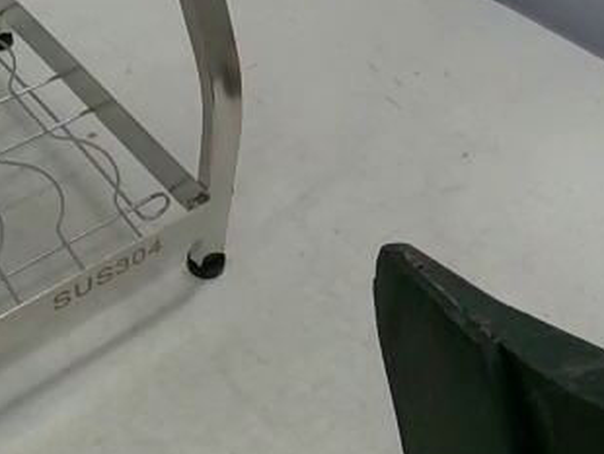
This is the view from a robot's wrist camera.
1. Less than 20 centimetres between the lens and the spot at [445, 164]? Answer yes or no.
No
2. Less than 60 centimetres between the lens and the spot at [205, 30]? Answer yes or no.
Yes
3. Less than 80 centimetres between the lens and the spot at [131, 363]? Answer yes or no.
Yes
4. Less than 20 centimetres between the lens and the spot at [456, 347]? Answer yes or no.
Yes
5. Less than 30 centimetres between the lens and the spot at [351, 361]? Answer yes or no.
No
